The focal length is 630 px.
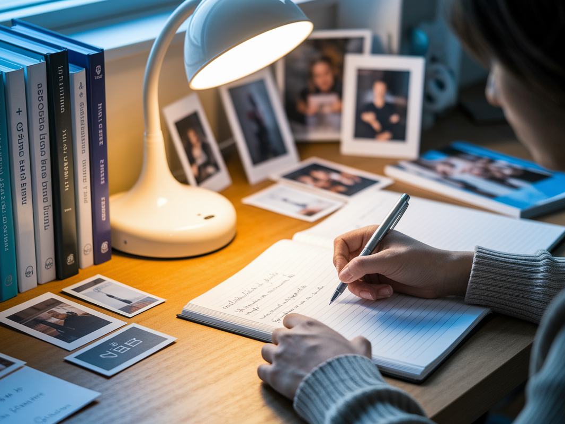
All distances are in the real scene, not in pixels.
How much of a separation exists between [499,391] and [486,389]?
39 millimetres

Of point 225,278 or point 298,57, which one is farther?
point 298,57

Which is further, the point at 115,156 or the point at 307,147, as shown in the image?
the point at 307,147

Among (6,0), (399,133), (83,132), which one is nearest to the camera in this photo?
(83,132)

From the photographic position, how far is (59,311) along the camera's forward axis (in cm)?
92

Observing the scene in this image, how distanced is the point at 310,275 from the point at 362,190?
0.42 m

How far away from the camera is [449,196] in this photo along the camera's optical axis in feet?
4.45

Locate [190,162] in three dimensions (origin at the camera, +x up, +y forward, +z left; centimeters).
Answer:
(10, 130, 19)

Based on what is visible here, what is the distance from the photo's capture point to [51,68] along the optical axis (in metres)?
0.92

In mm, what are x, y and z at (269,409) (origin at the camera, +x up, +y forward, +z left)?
(-228, 729, 15)

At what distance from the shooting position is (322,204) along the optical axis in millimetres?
1298

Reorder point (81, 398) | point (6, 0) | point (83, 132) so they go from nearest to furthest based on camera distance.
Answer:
point (81, 398) < point (83, 132) < point (6, 0)

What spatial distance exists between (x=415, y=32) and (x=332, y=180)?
1.88ft

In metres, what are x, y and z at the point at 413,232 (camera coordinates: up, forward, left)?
(-0.04, 1.14, -0.24)

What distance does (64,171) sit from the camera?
0.98 m

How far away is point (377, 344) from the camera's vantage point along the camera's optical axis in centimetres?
81

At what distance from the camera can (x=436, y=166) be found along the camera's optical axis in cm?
148

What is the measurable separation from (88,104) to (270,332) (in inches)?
18.2

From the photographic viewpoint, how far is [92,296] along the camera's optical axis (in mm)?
965

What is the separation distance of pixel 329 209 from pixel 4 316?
637mm

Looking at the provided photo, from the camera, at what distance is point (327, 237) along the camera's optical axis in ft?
3.69

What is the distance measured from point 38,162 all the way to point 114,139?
13.7 inches

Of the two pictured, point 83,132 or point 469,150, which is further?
point 469,150
